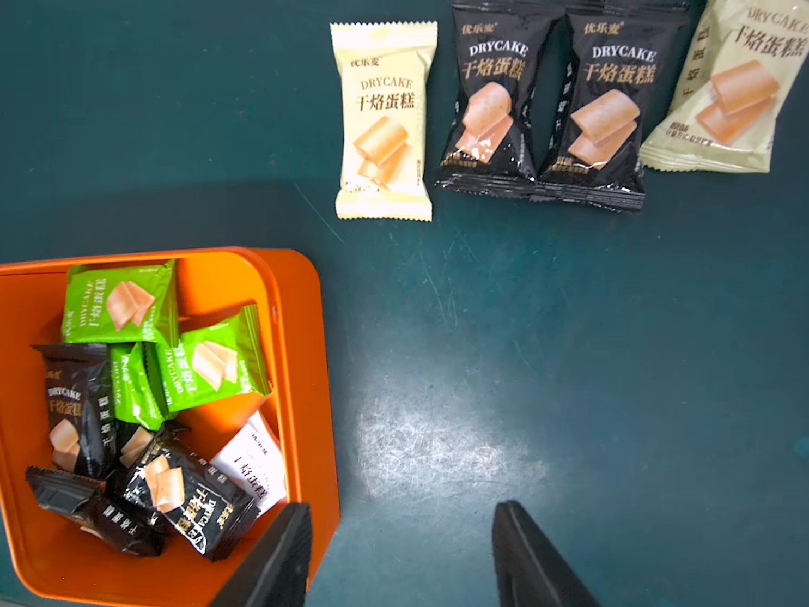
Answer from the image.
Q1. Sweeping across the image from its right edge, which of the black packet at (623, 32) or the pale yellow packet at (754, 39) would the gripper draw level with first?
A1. the pale yellow packet

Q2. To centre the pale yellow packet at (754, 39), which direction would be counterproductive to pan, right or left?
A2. left

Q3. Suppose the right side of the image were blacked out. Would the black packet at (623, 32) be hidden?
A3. yes

